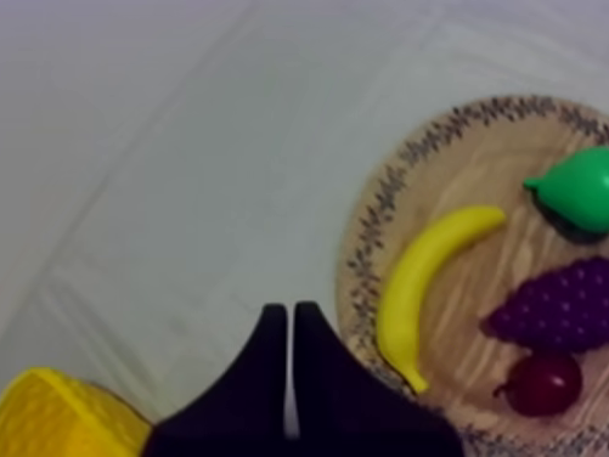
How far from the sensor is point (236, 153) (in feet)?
1.580

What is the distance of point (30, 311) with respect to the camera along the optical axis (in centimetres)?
51.5

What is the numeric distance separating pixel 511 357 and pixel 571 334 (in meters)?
0.063

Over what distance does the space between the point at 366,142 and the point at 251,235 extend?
0.462ft

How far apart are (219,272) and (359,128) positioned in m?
0.194

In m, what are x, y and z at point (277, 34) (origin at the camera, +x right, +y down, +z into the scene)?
(-0.030, -0.228, 0.519)

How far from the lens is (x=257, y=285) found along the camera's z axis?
0.427 meters

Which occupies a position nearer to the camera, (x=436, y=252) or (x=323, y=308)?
(x=436, y=252)

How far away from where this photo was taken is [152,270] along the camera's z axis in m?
0.468

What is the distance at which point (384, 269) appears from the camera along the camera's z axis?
38.6 cm

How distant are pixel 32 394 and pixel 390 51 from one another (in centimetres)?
48.6

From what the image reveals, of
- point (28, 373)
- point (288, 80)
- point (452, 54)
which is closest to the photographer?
point (28, 373)

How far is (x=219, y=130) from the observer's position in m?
0.498

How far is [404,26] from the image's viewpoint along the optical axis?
1.553 feet

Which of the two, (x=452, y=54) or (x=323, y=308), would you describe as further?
(x=452, y=54)

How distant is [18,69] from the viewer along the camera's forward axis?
1.207 ft

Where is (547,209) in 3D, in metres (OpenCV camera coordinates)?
(0.209, -0.016, 0.366)

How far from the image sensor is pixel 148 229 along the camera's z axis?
0.485m

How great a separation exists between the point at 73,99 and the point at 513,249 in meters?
0.449

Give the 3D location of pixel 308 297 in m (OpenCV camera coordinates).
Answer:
(0.003, 0.060, 0.408)

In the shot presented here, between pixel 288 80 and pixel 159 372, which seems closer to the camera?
pixel 159 372

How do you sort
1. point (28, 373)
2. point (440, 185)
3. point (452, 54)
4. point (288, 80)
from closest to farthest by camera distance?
point (28, 373) < point (440, 185) < point (452, 54) < point (288, 80)

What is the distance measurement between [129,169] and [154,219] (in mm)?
80
